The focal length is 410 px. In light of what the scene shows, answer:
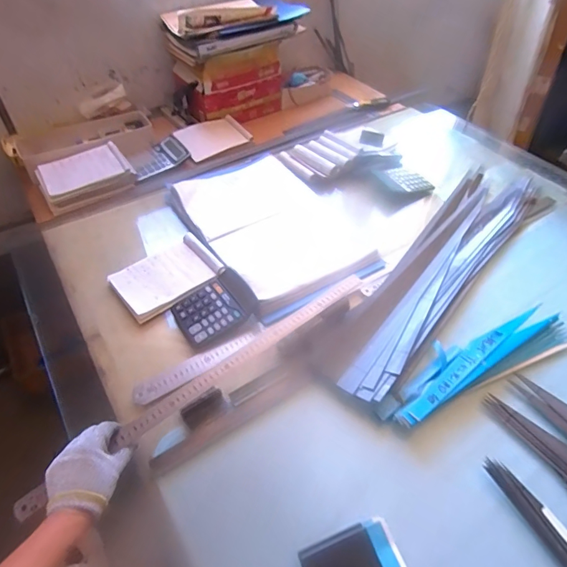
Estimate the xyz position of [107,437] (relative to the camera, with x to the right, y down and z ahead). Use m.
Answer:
(-0.243, 0.213, 0.563)

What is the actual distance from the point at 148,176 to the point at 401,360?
82.7cm

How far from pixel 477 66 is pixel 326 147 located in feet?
4.974

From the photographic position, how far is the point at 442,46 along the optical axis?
81.97 inches

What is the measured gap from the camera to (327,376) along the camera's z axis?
0.678 meters

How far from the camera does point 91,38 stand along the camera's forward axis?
1210 millimetres

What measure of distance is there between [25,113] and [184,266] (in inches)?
31.10

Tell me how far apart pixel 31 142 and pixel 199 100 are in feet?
1.643

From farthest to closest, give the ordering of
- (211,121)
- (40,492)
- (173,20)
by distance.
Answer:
(211,121), (173,20), (40,492)

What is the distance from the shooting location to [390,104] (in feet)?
4.748

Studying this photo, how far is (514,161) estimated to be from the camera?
1219 mm

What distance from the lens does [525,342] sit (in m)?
0.739

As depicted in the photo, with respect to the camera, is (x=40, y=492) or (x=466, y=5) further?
(x=466, y=5)

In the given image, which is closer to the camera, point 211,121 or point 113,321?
point 113,321

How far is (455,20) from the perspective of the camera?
6.582 ft

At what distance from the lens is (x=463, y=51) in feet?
6.862

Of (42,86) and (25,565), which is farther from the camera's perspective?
(42,86)

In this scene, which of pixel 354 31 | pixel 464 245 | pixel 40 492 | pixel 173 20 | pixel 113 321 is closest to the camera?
pixel 40 492

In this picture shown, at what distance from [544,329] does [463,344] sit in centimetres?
16.2

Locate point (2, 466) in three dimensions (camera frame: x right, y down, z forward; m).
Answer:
(-0.984, 0.642, 1.426)

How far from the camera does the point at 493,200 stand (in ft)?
3.503

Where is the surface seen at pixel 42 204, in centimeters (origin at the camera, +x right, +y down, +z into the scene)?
(-64.8, -21.2, 109.7)

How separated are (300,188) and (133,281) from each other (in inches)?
19.85
